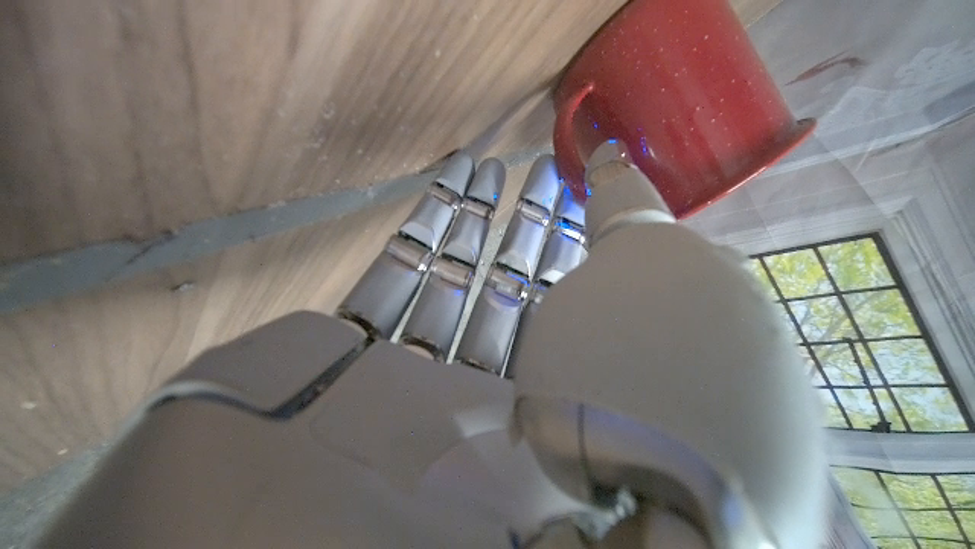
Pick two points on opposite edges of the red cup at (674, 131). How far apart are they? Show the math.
Physical span ~ 7.5 cm
Endpoints: (600, 30), (721, 194)
Span in the image = sqrt((721 - 600)**2 + (194 - 30)**2) = 204 px
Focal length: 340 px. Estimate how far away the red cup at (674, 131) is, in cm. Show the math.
Distance from the camera = focal length * physical span / span in the image = 340 * 7.5 / 204 = 12.5 cm
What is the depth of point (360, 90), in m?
0.08
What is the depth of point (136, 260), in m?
0.08
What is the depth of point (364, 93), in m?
0.08
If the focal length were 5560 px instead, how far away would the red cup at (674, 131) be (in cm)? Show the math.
Distance from the camera = focal length * physical span / span in the image = 5560 * 7.5 / 204 = 204.4 cm
